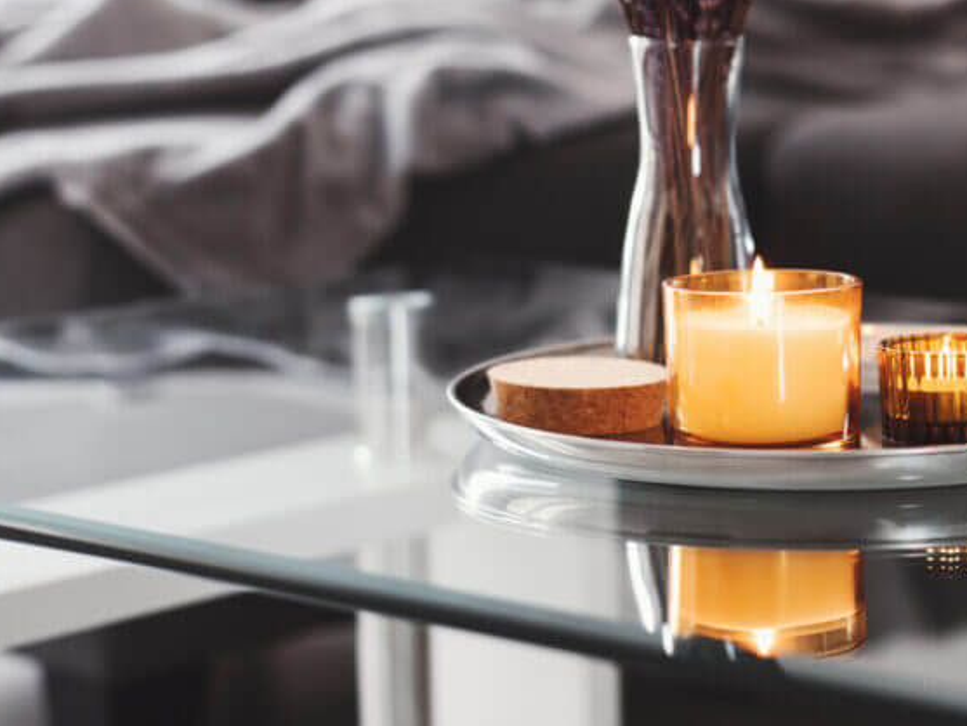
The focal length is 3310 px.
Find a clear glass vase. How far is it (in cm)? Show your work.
Pixel: (679, 183)
Opposite edges: (655, 360), (702, 44)
Size in the image = sqrt((702 - 655)^2 + (360 - 44)^2) = 319 px
True size ≈ 14.8 cm
Distance from the camera = focal length * true size / size in the image = 3310 * 14.8 / 319 = 153.6 cm
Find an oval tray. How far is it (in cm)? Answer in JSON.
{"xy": [870, 461], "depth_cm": 135.3}
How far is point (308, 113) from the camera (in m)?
2.51
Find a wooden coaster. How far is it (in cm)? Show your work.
Pixel: (580, 395)
Opposite edges: (492, 388), (662, 398)
Size in the image = sqrt((662 - 492)^2 + (398 - 388)^2) = 170 px
True size ≈ 7.4 cm
Distance from the camera = focal length * true size / size in the image = 3310 * 7.4 / 170 = 144.1 cm
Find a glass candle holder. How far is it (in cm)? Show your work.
Pixel: (764, 358)
Opposite edges: (665, 349), (860, 367)
Size in the image = sqrt((860 - 665)^2 + (367 - 349)^2) = 196 px
True size ≈ 8.2 cm
Distance from the camera = focal length * true size / size in the image = 3310 * 8.2 / 196 = 138.5 cm
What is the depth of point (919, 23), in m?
3.02
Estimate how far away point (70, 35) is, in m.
2.72
